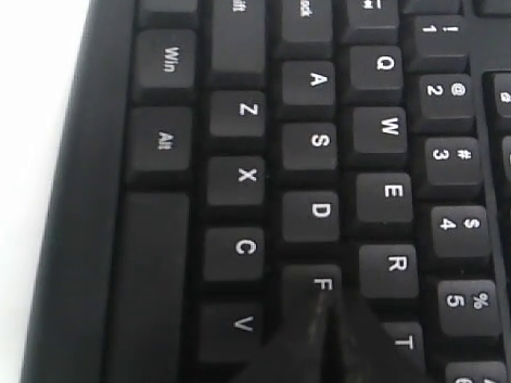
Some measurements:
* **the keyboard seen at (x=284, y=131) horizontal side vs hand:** left
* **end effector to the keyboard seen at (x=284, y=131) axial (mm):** 40
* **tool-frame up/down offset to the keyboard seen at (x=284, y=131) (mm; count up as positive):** 43
